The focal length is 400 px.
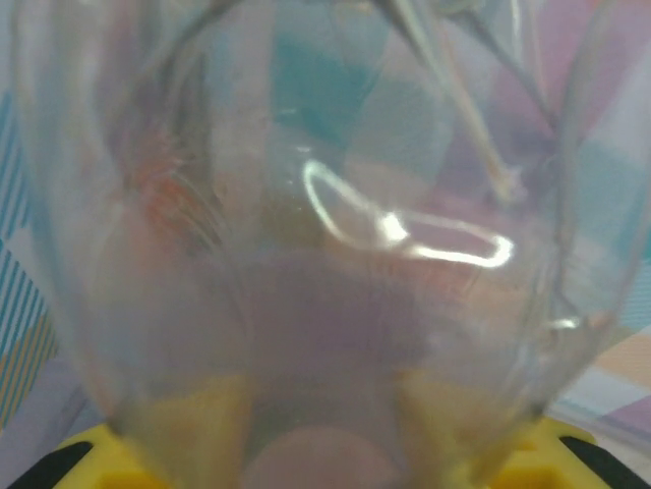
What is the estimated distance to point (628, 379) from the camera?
47.5cm

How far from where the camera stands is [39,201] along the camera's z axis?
10.43 inches

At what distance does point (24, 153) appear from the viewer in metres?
0.251

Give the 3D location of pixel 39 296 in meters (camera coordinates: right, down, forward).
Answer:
(-0.224, 0.041, 0.315)

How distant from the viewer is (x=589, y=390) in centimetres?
51.6

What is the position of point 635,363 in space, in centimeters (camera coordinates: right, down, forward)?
(36.2, 13.4, 45.3)

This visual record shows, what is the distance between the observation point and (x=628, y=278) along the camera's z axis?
0.365m

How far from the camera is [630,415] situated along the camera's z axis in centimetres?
52.0

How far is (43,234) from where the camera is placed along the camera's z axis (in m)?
0.272

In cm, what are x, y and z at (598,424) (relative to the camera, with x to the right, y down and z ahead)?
(37.5, 23.9, 53.1)

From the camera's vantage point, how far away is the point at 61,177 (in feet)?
0.857

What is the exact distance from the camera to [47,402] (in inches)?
14.83
